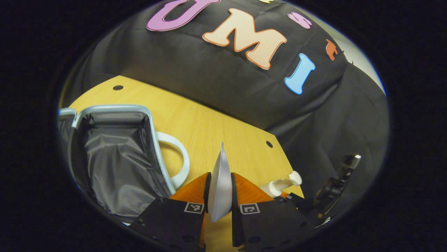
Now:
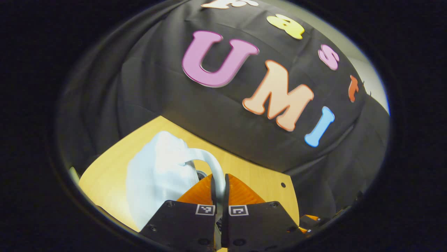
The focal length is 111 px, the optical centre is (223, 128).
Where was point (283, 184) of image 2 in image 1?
[268, 144]
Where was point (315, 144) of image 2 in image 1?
[299, 91]
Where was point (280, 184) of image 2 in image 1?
[265, 143]
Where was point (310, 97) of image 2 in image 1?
[282, 41]
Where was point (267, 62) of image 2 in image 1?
[230, 9]
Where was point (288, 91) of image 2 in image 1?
[256, 31]
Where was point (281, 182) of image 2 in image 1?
[266, 140]
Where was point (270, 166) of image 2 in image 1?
[248, 120]
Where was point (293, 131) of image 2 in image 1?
[269, 70]
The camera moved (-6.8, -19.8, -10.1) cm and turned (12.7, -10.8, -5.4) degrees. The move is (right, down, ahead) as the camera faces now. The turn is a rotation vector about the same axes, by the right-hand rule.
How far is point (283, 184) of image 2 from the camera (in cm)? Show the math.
Match in image 1: (268, 144)
Lens distortion: too large to triangulate
Estimated depth ~ 60.7 cm
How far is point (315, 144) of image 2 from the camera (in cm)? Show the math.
Match in image 1: (299, 91)
Lens distortion: too large to triangulate
Estimated depth ~ 54.7 cm
